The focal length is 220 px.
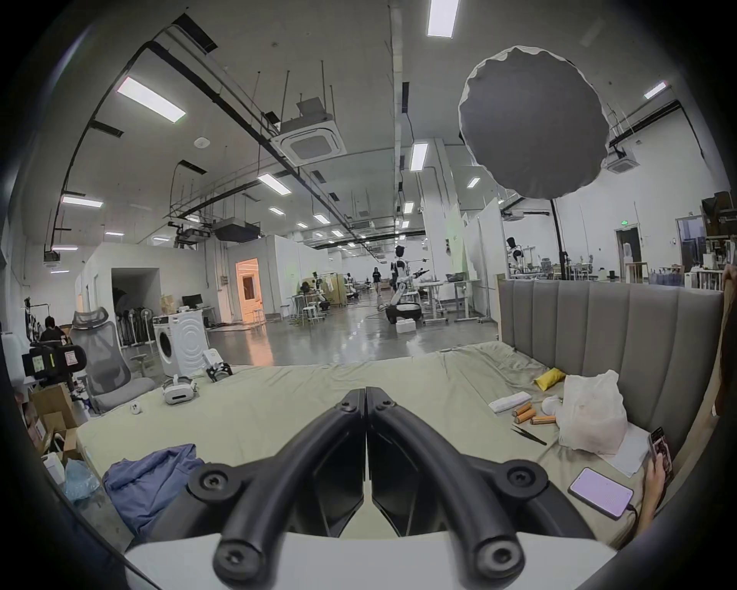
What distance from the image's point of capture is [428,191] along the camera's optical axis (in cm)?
598.9

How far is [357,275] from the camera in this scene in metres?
7.867

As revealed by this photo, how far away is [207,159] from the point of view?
450.9 cm

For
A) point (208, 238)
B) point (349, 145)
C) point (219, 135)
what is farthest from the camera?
point (208, 238)

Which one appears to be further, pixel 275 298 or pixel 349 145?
pixel 275 298

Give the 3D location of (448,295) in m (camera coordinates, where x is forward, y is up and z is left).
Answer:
(5.177, 0.002, -1.979)

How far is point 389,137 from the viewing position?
5.412 meters

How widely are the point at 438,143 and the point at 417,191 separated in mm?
1837

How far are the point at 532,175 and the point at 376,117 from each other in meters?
5.515

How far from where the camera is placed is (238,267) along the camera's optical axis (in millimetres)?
7145

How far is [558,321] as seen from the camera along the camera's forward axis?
60.0 centimetres

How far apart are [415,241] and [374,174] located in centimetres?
295.6

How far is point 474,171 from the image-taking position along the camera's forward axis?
6400 mm

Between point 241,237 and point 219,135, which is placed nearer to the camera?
point 219,135

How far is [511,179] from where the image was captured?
0.903 metres

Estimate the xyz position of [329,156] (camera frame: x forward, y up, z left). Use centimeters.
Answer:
(344.3, 254.6, 71.5)

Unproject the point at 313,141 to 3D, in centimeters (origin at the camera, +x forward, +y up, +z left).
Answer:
(291.0, 251.3, 90.4)

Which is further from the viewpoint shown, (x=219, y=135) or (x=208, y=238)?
(x=208, y=238)

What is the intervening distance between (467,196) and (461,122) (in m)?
7.706

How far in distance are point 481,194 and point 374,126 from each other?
487.2 cm

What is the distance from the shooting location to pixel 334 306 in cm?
762.5

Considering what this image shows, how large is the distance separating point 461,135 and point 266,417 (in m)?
1.580

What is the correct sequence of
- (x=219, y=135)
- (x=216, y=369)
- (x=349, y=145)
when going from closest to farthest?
1. (x=216, y=369)
2. (x=219, y=135)
3. (x=349, y=145)
